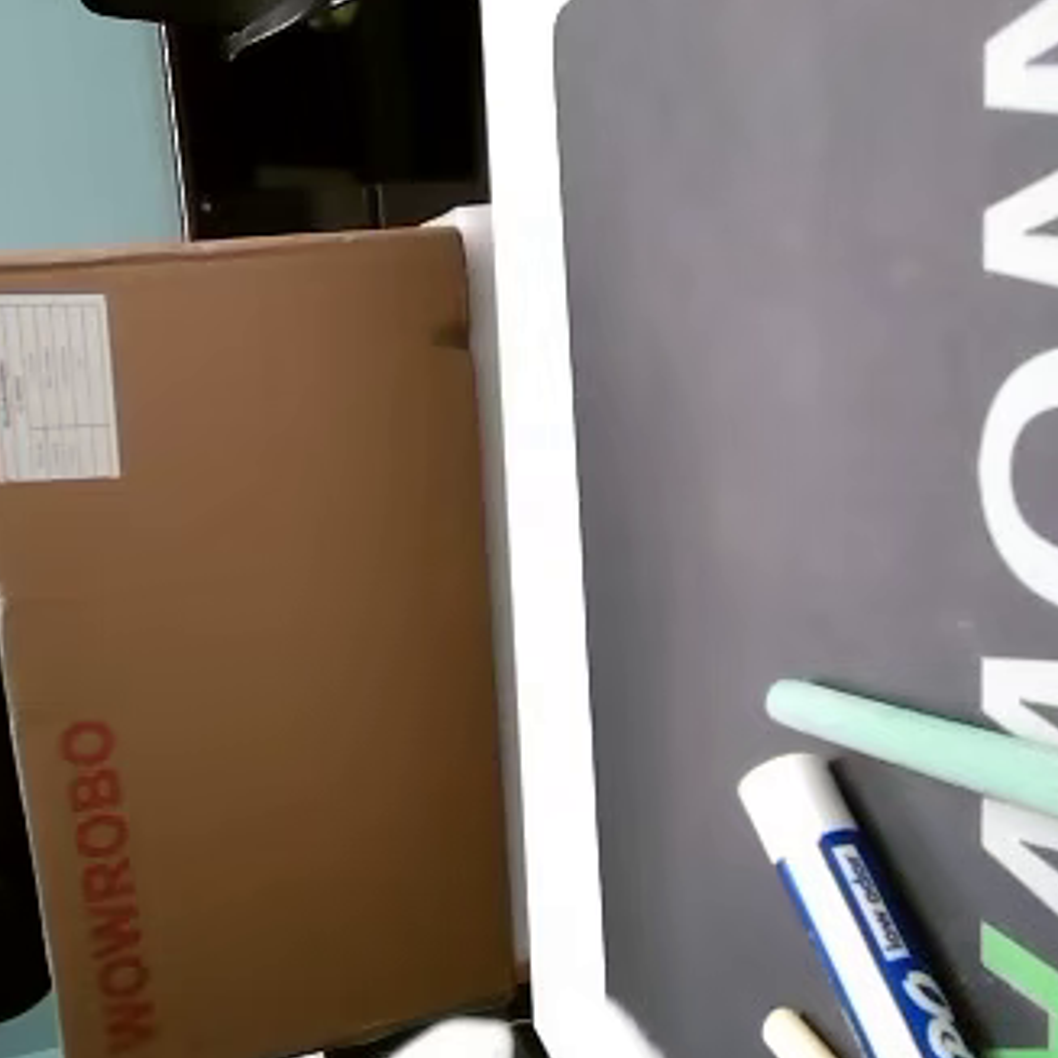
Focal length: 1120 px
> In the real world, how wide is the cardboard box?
22 centimetres
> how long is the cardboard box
40 centimetres
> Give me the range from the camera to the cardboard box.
50 centimetres
